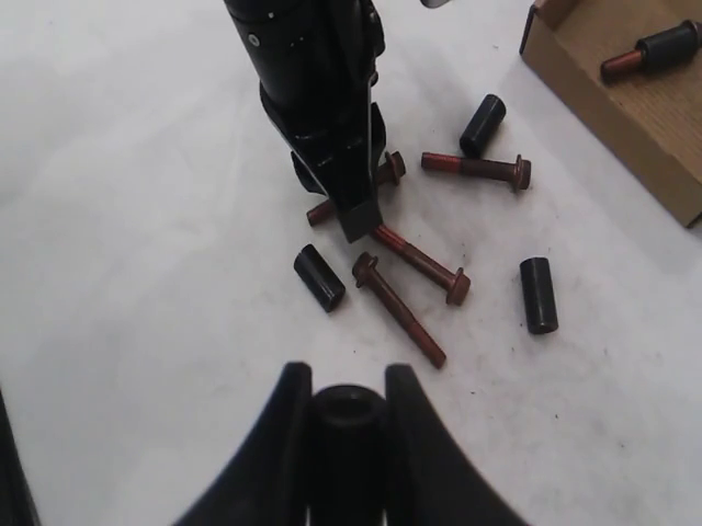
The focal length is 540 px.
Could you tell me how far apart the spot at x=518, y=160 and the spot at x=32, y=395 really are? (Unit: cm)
31.1
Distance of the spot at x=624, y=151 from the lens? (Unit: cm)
30.5
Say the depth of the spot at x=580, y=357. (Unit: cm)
28.1
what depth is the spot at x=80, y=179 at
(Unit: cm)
35.8
